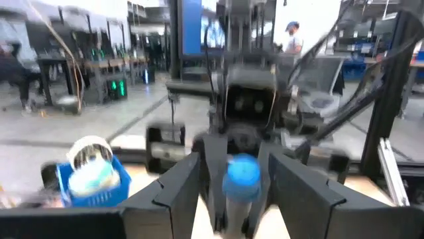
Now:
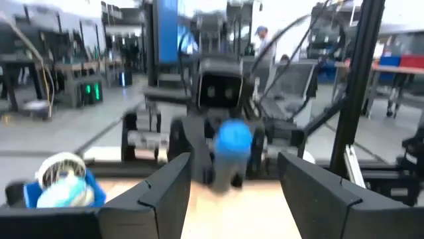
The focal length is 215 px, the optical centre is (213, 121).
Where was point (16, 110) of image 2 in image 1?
[50, 105]
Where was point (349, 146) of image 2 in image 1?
[384, 139]
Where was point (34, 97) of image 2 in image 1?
[66, 92]
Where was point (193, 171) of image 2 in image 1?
moved
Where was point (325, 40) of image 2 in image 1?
[354, 36]
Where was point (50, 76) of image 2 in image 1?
[80, 73]
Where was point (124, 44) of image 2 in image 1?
[147, 43]
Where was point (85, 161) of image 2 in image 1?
[112, 148]
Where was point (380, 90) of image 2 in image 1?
[417, 88]
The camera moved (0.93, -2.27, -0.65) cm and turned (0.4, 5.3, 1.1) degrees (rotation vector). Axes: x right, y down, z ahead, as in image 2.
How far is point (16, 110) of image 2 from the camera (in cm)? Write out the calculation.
Match in image 1: (50, 105)
Lens distortion: small
Corrected for the turn = (50, 105) rotated by (-0.4, -5.3, -1.1) degrees = (16, 109)
Shift in y = 109 − 110 = -1 px, too small to triangulate
Depth by eye ≈ 336.0 cm
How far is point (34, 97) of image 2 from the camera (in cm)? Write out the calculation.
Match in image 1: (66, 92)
Lens distortion: small
Corrected for the turn = (66, 92) rotated by (-0.4, -5.3, -1.1) degrees = (34, 95)
Shift in y = 95 − 97 = -2 px, too small to triangulate
Depth by eye ≈ 367.1 cm
